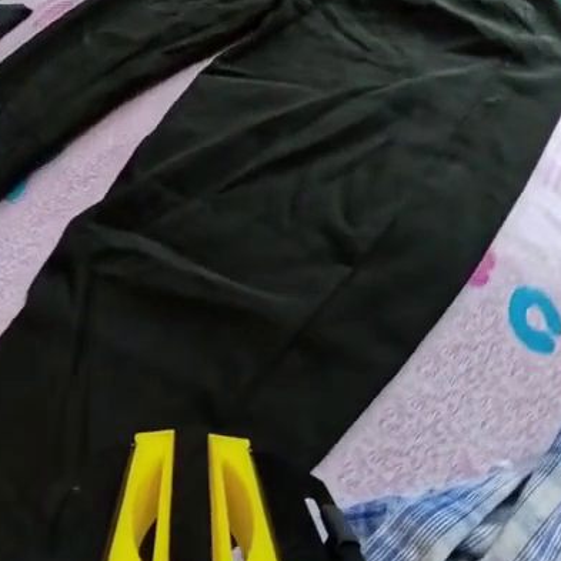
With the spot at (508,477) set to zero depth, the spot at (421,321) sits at 7.6 centimeters.
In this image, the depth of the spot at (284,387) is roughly 23.2 centimeters.
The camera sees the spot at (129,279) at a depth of 27.0 centimeters.
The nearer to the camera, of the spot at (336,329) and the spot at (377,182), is the spot at (336,329).
